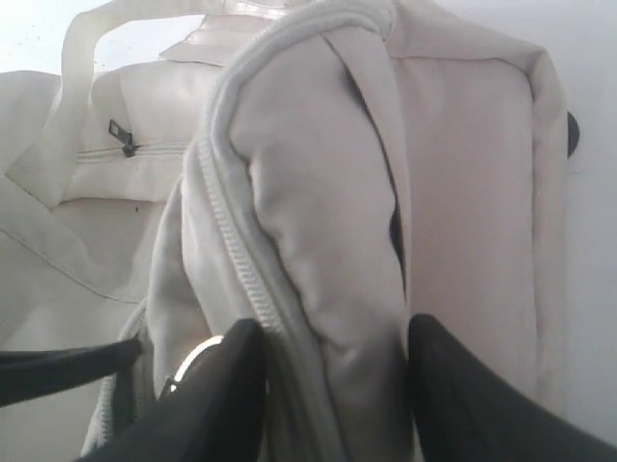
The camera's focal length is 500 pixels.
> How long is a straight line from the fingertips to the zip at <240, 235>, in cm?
Around 3.8 cm.
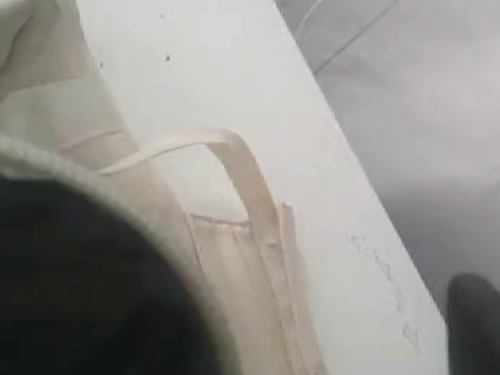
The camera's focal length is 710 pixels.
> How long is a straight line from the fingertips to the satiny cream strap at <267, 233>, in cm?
Around 32.6 cm.
